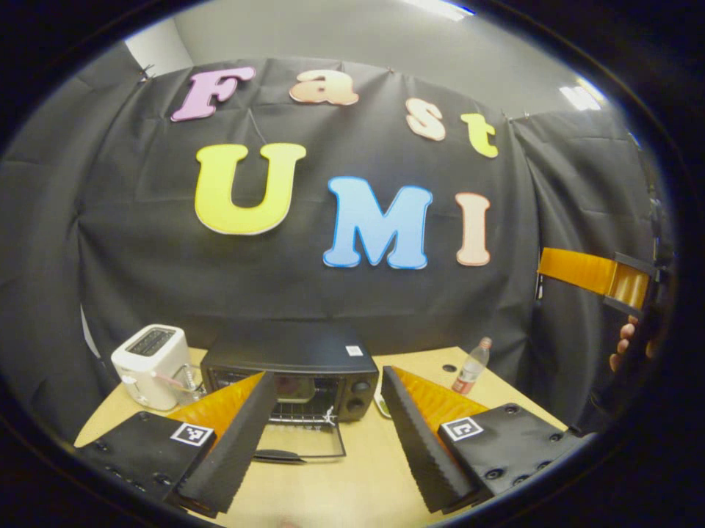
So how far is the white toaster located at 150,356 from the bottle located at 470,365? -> roughly 0.778 m
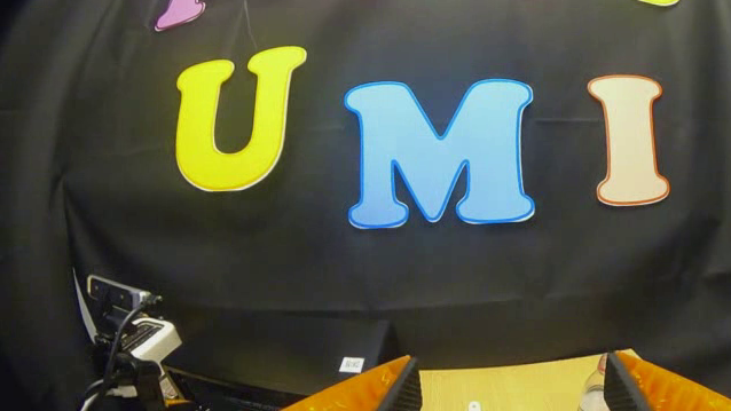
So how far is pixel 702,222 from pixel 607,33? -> roughly 0.534 m
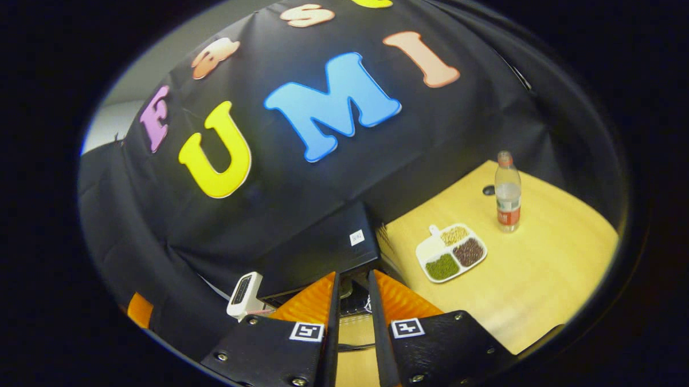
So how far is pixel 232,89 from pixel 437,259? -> roughly 0.851 m
